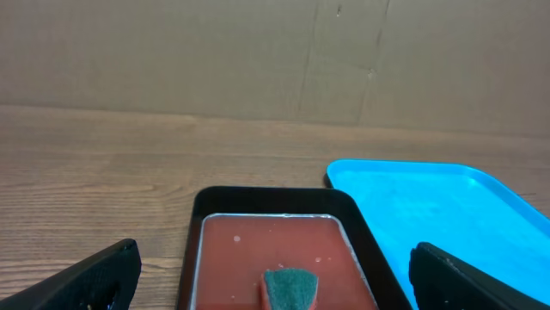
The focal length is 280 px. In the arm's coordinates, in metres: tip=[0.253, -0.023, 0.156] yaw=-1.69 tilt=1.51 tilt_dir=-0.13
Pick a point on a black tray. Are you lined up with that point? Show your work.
Black tray: at (220, 199)
Where the gripper would land if lowered straight down: below the picture
Gap right in the picture ≈ -0.048 m
Gap up in the picture ≈ 0.198 m
Picture right, in the arm's axes = (cos(yaw), sin(yaw)) = (cos(-1.69), sin(-1.69)) = (-0.119, -0.993)
Picture up, in the arm's axes = (-sin(yaw), cos(yaw)) = (0.993, -0.119)
Move = gap right · picture right + gap up · picture up = -0.048 · (-0.119, -0.993) + 0.198 · (0.993, -0.119) = (0.202, 0.024) m
Goal = tip + move = (0.253, -0.023) + (0.202, 0.024) = (0.455, 0.001) m
Length of the move = √(0.202² + 0.024²) = 0.203 m
Lined up (within 0.02 m)? 0.203 ≥ 0.02, so no
